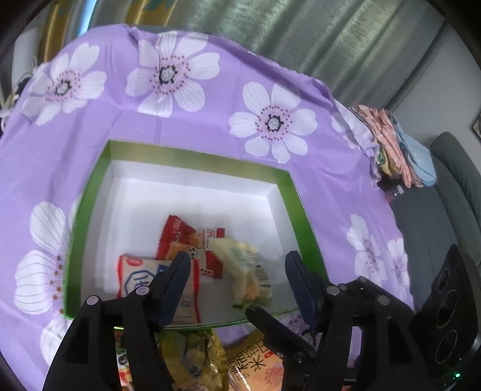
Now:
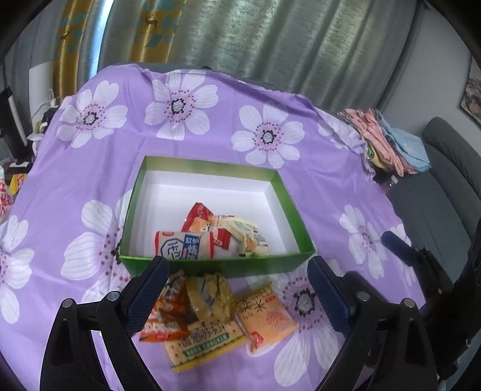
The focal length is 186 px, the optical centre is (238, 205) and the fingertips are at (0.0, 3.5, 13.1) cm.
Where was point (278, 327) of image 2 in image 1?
[277, 384]
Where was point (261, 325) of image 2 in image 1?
[258, 385]
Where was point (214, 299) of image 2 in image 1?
[201, 370]
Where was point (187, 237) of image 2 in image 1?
[161, 268]
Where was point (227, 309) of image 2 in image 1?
[219, 378]
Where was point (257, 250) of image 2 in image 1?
[258, 292]
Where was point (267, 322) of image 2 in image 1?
[265, 381]
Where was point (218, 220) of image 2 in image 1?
[204, 239]
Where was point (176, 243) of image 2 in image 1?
[146, 277]
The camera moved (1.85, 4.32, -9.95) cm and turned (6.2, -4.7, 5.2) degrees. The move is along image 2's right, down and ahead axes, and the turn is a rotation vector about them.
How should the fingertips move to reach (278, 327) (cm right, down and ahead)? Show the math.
Same point in image 1: (277, 384)
Lens distortion: too large to triangulate
Depth by eye ≈ 20.4 cm
Right of the camera ≈ 5.3 cm
Down from the camera ≈ 16.3 cm
From the fingertips = (right, down, depth) - fingertips = (5.3, 16.3, 20.4) - (0.0, 3.5, 13.1) = (5.3, 12.8, 7.3) cm
Is that point where the fingertips would close? no
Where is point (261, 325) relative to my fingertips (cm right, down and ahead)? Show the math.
Same point in image 1: (258, 385)
Lens distortion: too large to triangulate
Depth by eye ≈ 20.0 cm
Right of the camera ≈ 2.9 cm
Down from the camera ≈ 15.3 cm
From the fingertips = (right, down, depth) - fingertips = (2.9, 15.3, 20.0) - (0.0, 3.5, 13.1) = (2.9, 11.8, 6.9) cm
Is that point where the fingertips would close? no
